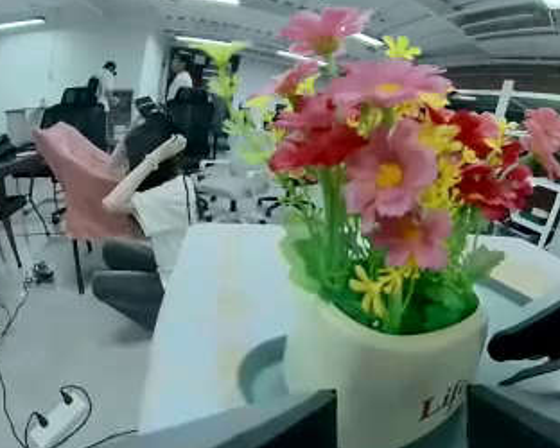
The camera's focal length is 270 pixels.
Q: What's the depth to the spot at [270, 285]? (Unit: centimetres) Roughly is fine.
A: The depth is 28 centimetres.
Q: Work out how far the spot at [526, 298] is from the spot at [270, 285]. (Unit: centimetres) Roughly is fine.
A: Around 31 centimetres.
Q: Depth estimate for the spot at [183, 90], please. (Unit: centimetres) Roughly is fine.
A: Approximately 304 centimetres.
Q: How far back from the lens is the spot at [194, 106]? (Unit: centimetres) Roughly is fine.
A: Roughly 309 centimetres from the viewpoint.
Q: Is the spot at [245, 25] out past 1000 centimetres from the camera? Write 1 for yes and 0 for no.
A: 0
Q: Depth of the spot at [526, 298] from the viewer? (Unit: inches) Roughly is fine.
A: 9 inches, roughly.
